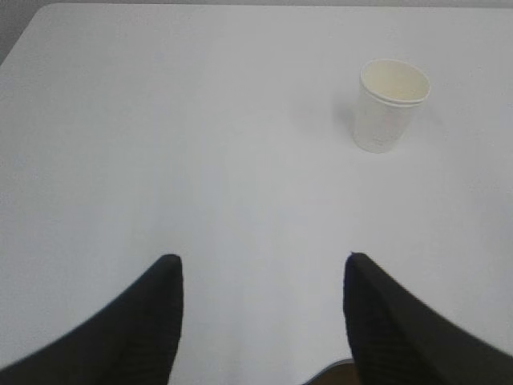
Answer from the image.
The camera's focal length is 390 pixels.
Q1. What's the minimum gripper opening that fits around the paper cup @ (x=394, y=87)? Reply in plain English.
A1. I'd estimate 6.1 cm.

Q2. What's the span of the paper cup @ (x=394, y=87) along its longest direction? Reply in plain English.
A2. It comes to about 10.3 cm.

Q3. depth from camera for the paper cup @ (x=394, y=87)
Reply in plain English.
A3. I'd estimate 46.4 cm.

